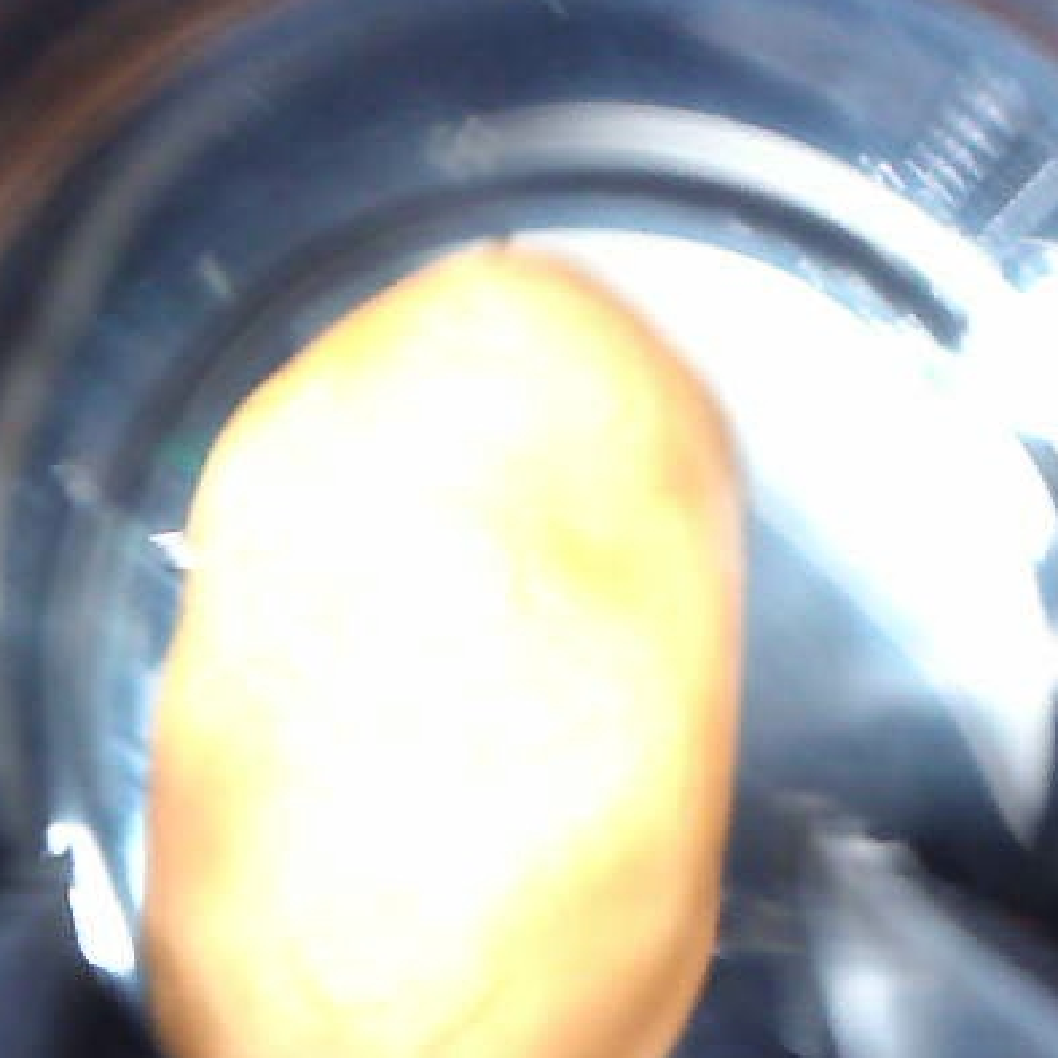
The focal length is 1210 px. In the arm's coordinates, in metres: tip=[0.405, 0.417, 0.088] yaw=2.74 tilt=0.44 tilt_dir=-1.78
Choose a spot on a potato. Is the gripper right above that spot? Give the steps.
Potato: at (447, 731)
Spot straight below the gripper: (482, 866)
Gap right in the picture ≈ 0.000 m
Gap up in the picture ≈ 0.015 m
Picture right, in the arm's axes = (cos(yaw), sin(yaw)) = (cos(2.74), sin(2.74)) = (-0.920, 0.391)
Picture up, in the arm's axes = (-sin(yaw), cos(yaw)) = (-0.391, -0.920)
Move = gap right × picture right + gap up × picture up = 0.000 × (-0.920, 0.391) + 0.015 × (-0.391, -0.920) = (-0.006, -0.014) m
Goal = tip + move = (0.405, 0.417) + (-0.006, -0.014) = (0.399, 0.403) m
Length of the move = √((-0.006)² + (-0.014)²) = 0.015 m
Lined up (within 0.02 m)? 0.015 < 0.02, so yes
